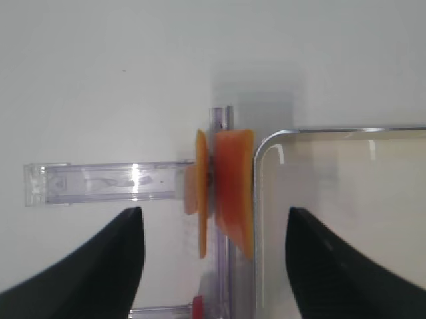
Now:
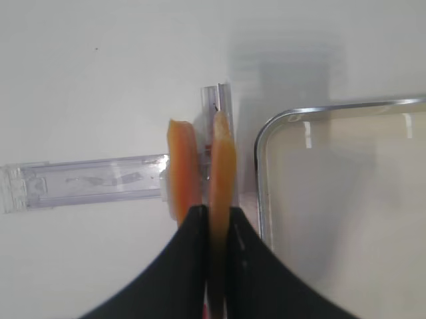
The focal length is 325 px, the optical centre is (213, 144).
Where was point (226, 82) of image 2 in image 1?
[231, 105]
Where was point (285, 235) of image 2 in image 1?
[271, 237]
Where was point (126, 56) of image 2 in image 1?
[148, 77]
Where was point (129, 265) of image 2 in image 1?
hidden
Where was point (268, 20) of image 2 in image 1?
[267, 59]
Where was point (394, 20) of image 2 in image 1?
[364, 66]
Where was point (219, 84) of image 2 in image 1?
[228, 106]
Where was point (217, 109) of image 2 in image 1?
[223, 127]
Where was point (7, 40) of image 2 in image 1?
[45, 55]
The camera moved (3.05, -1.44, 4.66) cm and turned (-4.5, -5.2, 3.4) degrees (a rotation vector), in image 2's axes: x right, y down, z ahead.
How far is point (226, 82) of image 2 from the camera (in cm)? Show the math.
Match in image 1: (231, 105)
Lens distortion: small
With the camera's turn undone = (231, 105) rotated by (4.5, 5.2, -3.4) degrees = (258, 76)
Shift in x = 258 - 226 = 32 px
Pixels from centre = 258 - 213 = 45 px
Depth = (focal length * move right - pixels from centre * move ahead) / shift = (325 * 3.05 - 45 * 4.66) / 32 = (991.25 - 209.7) / 32 = 781.55 / 32 = 24.4 cm
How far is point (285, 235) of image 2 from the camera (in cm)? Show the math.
Match in image 1: (271, 237)
Lens distortion: small
With the camera's turn undone = (271, 237) rotated by (4.5, 5.2, -3.4) degrees = (305, 207)
Shift in y = 207 - 235 = -28 px
Pixels from centre = 207 - 144 = 63 px
Depth = (focal length * move down - pixels from centre * move ahead) / shift = (325 * (-1.44) - 63 * 4.66) / (-28) = (-468 - 293.58) / (-28) = -761.58 / (-28) = 27.2 cm
